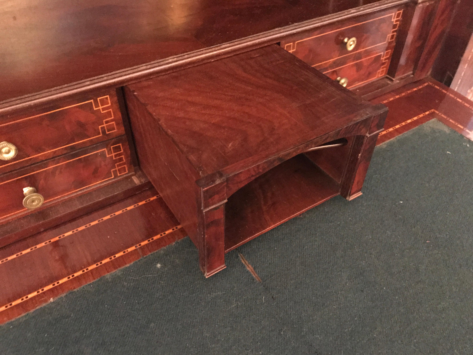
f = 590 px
### Quick one: depth of the interior shelf compartment at column 275, row 199? Use m.
0.695 m

### Distance between the spot at column 49, row 238 and the interior shelf compartment at column 275, row 199 please
Use m.
0.263 m

### Work out how far the drawer front at column 337, row 50 is from the camera's viewpoint. Use m.
0.776 m

### Say the depth of the spot at column 67, row 223. Use m.
0.684 m

### 1.6 m — is the spot at column 49, row 238 closer than that to the camera? Return a boolean.
true

### Where along the depth axis is the spot at column 16, row 116, counting from the camera? Use m.
0.589 m

### From the camera, how far is the spot at column 36, row 133? Use m.
0.611 m

### Based on this photo, what's the distance between the spot at column 67, row 223 and the drawer front at column 337, row 50? Use m.
0.405 m

